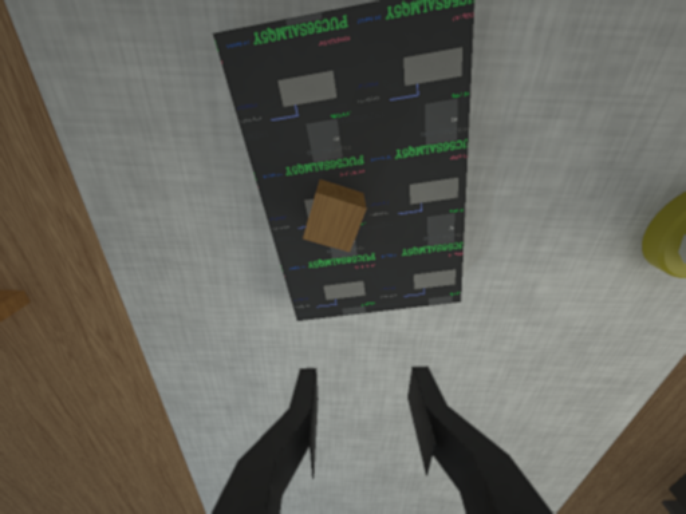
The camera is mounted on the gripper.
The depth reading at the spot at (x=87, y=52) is twenty-two centimetres.
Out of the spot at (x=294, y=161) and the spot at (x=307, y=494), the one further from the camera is the spot at (x=307, y=494).
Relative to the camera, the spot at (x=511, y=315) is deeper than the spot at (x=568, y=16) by twelve centimetres.
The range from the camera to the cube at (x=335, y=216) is twenty-one centimetres.
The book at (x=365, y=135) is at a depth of twenty-one centimetres.
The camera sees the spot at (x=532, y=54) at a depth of twenty-one centimetres.
